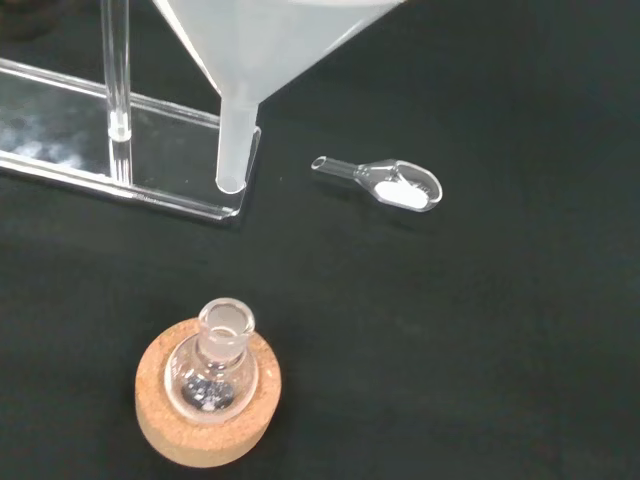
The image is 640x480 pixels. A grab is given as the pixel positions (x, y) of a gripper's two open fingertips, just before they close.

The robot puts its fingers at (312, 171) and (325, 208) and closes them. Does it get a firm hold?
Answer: No

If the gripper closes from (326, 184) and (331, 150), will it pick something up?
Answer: No

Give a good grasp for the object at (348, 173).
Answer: [[377, 204], [384, 156]]

